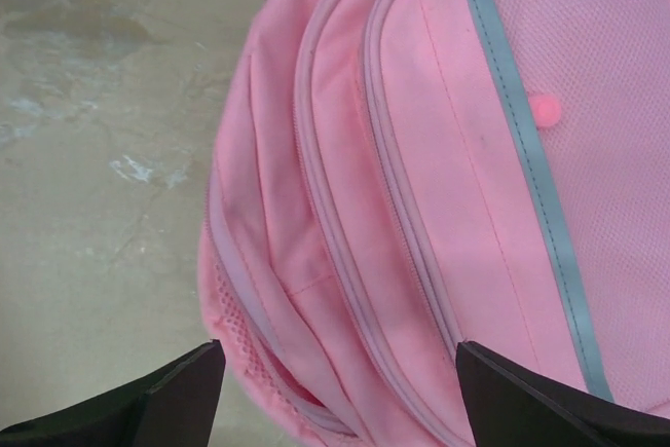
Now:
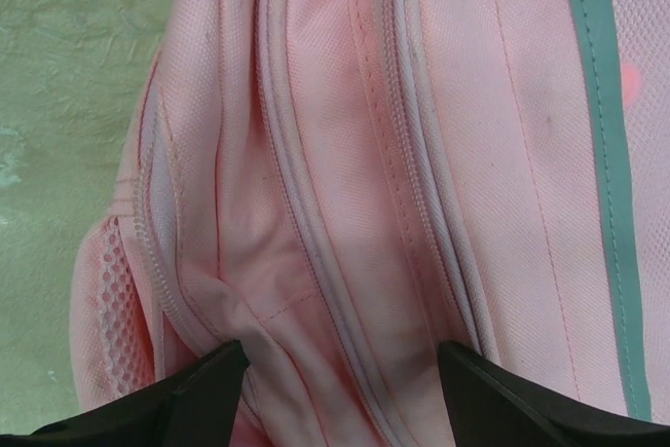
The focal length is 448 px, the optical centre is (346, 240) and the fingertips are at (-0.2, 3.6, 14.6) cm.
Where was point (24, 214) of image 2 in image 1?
[188, 198]
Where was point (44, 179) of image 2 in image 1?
[198, 178]
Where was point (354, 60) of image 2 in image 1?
[353, 108]
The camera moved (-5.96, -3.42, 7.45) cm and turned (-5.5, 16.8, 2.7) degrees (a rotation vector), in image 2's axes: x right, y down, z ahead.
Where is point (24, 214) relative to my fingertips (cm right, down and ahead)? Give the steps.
Same point in image 1: (188, 198)
Lens distortion: small
Without the rotation = (188, 198) rotated by (5.5, -16.8, -2.7) degrees = (10, 155)
Disparity in y = 155 - 214 = -59 px
Pixels from centre = 155 - 240 = -85 px
Depth = (focal length · move down - pixels from centre · move ahead) / disparity = (448 · (-3.42) - (-85) · 7.45) / (-59) = (-1532.16 - (-633.25)) / (-59) = -898.91 / (-59) = 15.2 cm
Right of the camera ≈ -11.1 cm
Down from the camera ≈ -0.9 cm
From the fingertips = (right, down, depth) - fingertips = (-11.1, -0.9, 15.2) - (-0.2, 3.6, 14.6) = (-10.9, -4.5, 0.6) cm
Between the fingers? no
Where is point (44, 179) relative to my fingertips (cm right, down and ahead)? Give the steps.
Same point in image 1: (198, 178)
Lens distortion: small
Without the rotation = (198, 178) rotated by (5.5, -16.8, -2.7) degrees = (22, 131)
Disparity in y = 131 - 179 = -48 px
Pixels from centre = 131 - 240 = -109 px
Depth = (focal length · move down - pixels from centre · move ahead) / disparity = (448 · (-3.42) - (-109) · 7.45) / (-48) = (-1532.16 - (-812.05)) / (-48) = -720.11 / (-48) = 15.0 cm
Right of the camera ≈ -10.3 cm
Down from the camera ≈ -2.1 cm
From the fingertips = (right, down, depth) - fingertips = (-10.3, -2.1, 15.0) - (-0.2, 3.6, 14.6) = (-10.1, -5.7, 0.4) cm
Between the fingers? no
